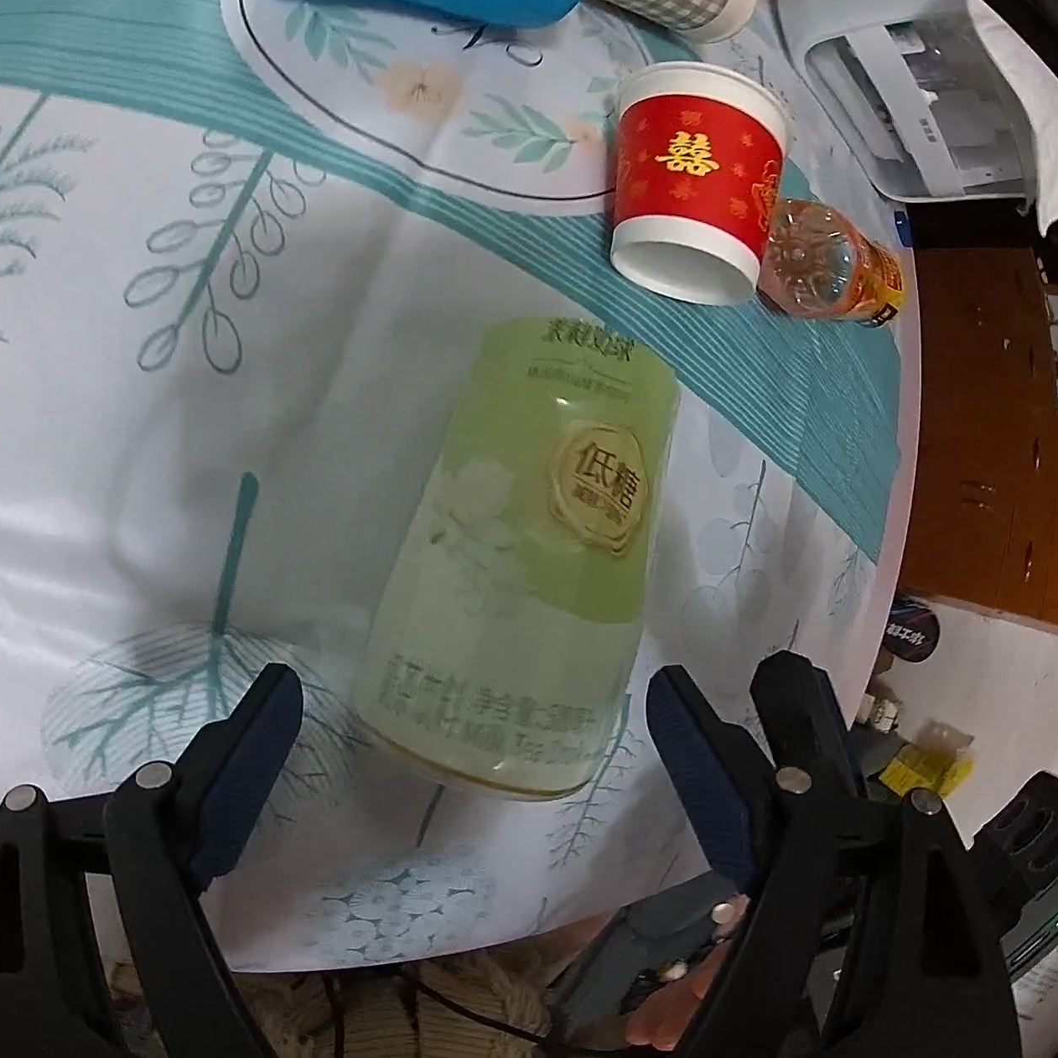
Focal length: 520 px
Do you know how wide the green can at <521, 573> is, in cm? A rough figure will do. Roughly 5 centimeters.
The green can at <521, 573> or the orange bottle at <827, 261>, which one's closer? That's the green can.
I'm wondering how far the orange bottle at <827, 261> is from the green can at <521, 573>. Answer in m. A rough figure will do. approx 0.22 meters
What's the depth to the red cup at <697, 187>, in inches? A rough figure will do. Estimated at 5 inches.
